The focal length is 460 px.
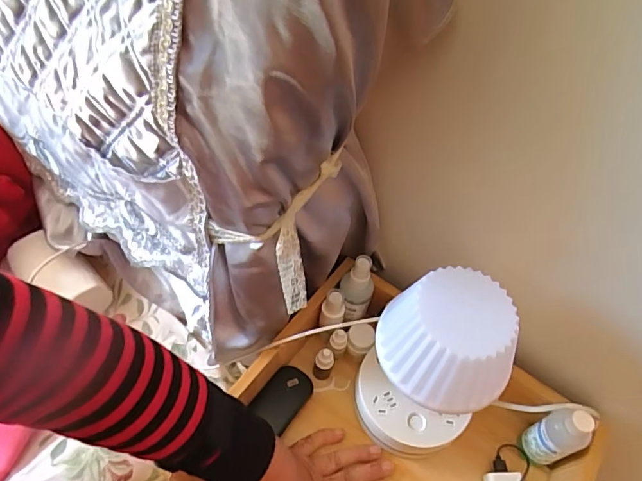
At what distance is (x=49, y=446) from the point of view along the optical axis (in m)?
0.51

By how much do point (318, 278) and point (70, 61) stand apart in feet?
1.03

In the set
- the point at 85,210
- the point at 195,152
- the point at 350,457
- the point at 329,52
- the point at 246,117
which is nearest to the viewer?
the point at 329,52

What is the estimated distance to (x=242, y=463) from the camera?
0.39 m

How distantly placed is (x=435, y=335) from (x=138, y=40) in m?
0.30

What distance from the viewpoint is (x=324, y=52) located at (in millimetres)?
283

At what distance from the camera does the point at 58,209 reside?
61.5 centimetres

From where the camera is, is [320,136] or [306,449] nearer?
[320,136]

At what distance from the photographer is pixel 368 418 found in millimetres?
486

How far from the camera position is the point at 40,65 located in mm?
438

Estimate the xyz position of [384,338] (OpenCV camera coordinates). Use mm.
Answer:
(55, 86, 406)

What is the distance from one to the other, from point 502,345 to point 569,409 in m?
0.19

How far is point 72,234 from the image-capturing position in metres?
0.61

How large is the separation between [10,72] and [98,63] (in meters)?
0.21

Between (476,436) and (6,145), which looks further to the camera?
(6,145)

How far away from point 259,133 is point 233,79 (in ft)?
0.12

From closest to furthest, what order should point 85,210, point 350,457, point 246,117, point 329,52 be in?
point 329,52
point 246,117
point 350,457
point 85,210

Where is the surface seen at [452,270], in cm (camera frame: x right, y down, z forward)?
(10.9, 2.5, 38.7)

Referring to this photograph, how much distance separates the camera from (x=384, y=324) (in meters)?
0.41

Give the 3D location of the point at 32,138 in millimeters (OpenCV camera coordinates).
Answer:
(-343, -121, 551)

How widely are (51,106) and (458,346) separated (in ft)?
1.44

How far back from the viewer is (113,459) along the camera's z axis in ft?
1.66

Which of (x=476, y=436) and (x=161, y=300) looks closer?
(x=476, y=436)
